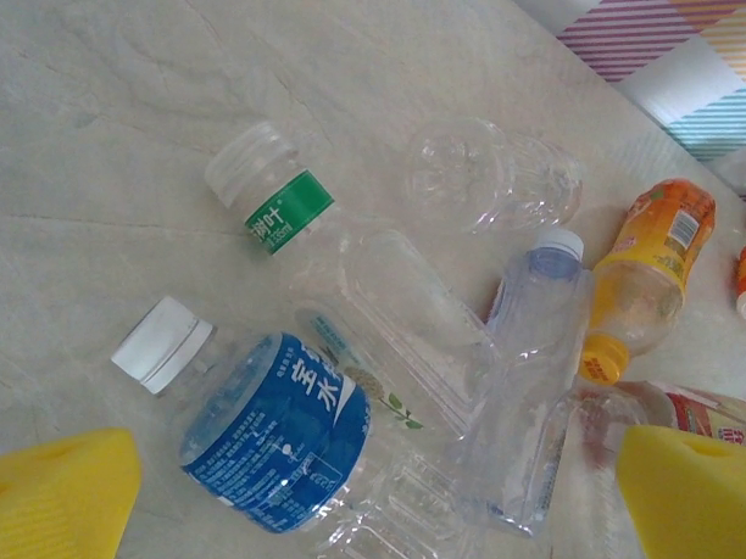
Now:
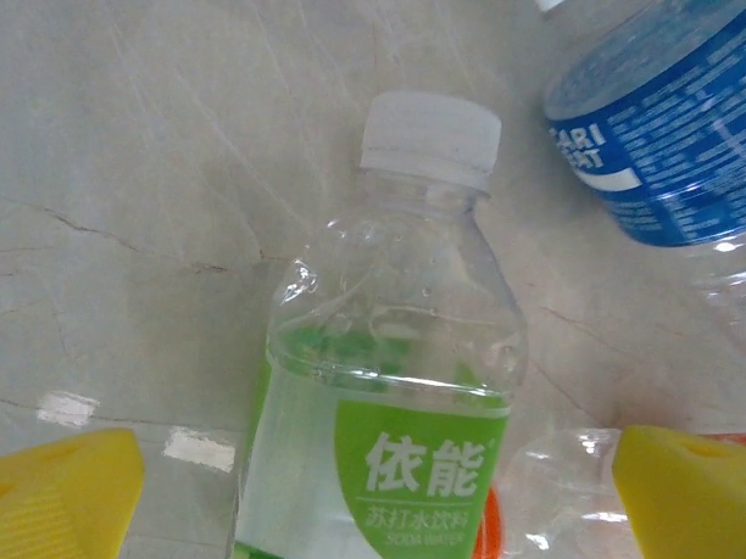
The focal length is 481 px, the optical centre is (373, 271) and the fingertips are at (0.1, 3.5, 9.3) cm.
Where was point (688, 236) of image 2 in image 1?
[278, 530]
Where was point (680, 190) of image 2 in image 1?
[256, 505]
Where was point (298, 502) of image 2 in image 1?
out of view
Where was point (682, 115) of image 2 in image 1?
[231, 467]
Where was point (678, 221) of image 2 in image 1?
[267, 521]
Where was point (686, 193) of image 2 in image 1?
[261, 506]
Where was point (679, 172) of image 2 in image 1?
[248, 496]
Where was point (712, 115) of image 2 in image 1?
[248, 465]
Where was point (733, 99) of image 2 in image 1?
[256, 455]
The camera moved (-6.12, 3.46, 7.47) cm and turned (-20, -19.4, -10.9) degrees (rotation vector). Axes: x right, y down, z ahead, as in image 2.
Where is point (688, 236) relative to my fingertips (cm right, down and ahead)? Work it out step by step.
Same point in image 1: (278, 530)
Lens distortion: small
Corrected for the turn = (278, 530) rotated by (20, 19.4, 10.9) degrees = (418, 333)
Disparity in x = 418 - 688 = -270 px
Pixels from centre = 418 - 373 = 45 px
Depth = (focal length · move right - pixels from centre · move ahead) / disparity = (481 · (-6.12) - 45 · 7.47) / (-270) = (-2943.72 - 336.15) / (-270) = -3279.87 / (-270) = 12.1 cm
Right of the camera = (x - centre x) · depth / focal length = (688 - 373) · 12.1 / 481 = 7.9 cm
Down from the camera = (y - centre y) · depth / focal length = (236 - 271) · 12.1 / 481 = -0.9 cm
Offset = (right, down, depth) - fingertips = (7.9, -0.9, 12.1) - (0.1, 3.5, 9.3) = (7.8, -4.4, 2.8) cm
If I closed now, would that point be between the fingertips? no
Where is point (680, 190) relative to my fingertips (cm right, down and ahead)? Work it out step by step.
Same point in image 1: (256, 505)
Lens distortion: small
Corrected for the turn = (256, 505) rotated by (20, 19.4, 10.9) degrees = (403, 309)
Disparity in x = 403 - 680 = -277 px
Pixels from centre = 403 - 373 = 30 px
Depth = (focal length · move right - pixels from centre · move ahead) / disparity = (481 · (-6.12) - 30 · 7.47) / (-277) = (-2943.72 - 224.1) / (-277) = -3167.82 / (-277) = 11.4 cm
Right of the camera = (x - centre x) · depth / focal length = (680 - 373) · 11.4 / 481 = 7.3 cm
Down from the camera = (y - centre y) · depth / focal length = (190 - 271) · 11.4 / 481 = -1.9 cm
Offset = (right, down, depth) - fingertips = (7.3, -1.9, 11.4) - (0.1, 3.5, 9.3) = (7.2, -5.4, 2.1) cm
If I closed now, would that point be between the fingertips? no
